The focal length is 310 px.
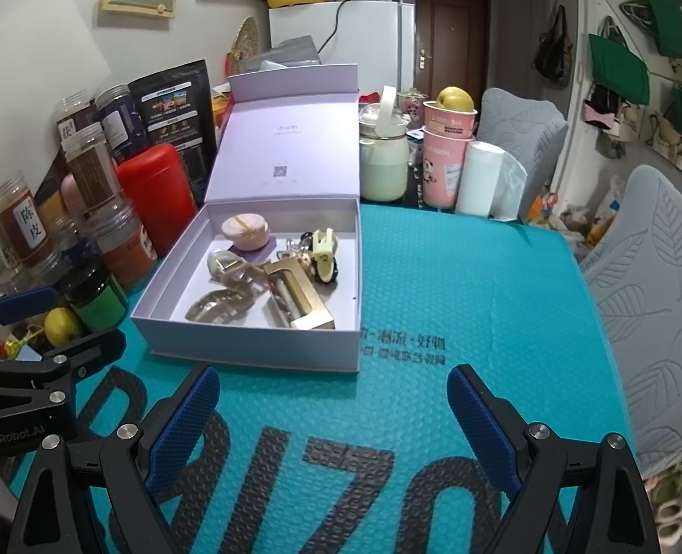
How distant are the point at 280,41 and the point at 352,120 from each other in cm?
74.9

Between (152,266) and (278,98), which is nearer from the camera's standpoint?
(152,266)

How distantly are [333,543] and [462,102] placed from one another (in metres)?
0.529

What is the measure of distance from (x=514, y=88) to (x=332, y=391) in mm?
3204

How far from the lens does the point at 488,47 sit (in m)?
2.525

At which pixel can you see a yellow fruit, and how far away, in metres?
[454,99], 0.374 metres

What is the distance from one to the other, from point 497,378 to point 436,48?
391.5cm

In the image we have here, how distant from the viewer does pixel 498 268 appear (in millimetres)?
368

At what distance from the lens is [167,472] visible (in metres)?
0.062

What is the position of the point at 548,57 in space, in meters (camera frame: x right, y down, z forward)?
(1.390, -1.459, 1.289)

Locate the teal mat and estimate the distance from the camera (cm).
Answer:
(465, 287), 34.6 cm

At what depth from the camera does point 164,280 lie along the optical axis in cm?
30.6

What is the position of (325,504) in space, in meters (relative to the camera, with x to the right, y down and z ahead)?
(-0.010, 0.167, 0.180)

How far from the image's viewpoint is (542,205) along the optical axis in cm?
158.9

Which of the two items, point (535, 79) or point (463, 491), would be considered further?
point (535, 79)

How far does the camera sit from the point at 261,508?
175 mm

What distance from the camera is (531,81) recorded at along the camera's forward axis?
1.840m

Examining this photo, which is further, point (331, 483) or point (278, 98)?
point (278, 98)

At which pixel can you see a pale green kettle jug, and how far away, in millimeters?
(384, 162), 451 millimeters

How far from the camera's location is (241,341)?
250mm
